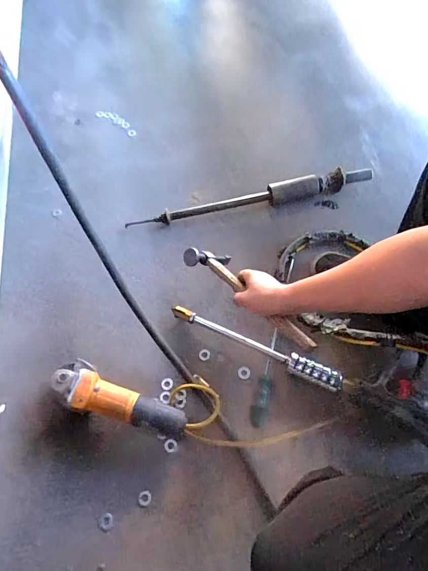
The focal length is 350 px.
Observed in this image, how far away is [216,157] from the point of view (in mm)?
1031

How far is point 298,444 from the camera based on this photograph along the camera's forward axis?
0.660 m

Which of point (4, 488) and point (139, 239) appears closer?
point (4, 488)

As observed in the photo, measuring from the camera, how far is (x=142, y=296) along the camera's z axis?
0.802 meters

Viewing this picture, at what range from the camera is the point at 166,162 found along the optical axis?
0.975m

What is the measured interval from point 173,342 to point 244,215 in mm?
370

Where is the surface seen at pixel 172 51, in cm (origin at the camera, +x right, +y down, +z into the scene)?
(-16.0, -89.3, 132.4)

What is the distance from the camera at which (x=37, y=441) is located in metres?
0.672

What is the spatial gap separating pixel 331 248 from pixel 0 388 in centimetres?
77.6

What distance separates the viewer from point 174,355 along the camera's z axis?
0.722m

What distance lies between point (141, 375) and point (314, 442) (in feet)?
1.205

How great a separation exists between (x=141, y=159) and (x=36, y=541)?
865mm

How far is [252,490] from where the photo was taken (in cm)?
62.9

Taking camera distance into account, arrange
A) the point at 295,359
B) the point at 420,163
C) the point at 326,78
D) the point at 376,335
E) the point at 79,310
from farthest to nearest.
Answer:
the point at 326,78 > the point at 420,163 > the point at 79,310 > the point at 295,359 > the point at 376,335

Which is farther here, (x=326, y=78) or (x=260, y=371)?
(x=326, y=78)

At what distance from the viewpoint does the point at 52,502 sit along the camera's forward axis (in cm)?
62.1

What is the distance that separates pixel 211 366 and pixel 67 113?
89.9cm

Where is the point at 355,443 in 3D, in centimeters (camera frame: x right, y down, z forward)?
(26.4, 29.4, 64.7)

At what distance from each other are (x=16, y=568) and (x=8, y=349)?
1.272 ft

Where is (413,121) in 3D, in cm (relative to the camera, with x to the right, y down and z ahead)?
(56.8, -46.8, 99.0)

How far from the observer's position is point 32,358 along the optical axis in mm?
729

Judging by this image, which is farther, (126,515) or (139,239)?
(139,239)

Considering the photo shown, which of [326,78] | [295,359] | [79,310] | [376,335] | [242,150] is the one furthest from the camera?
[326,78]
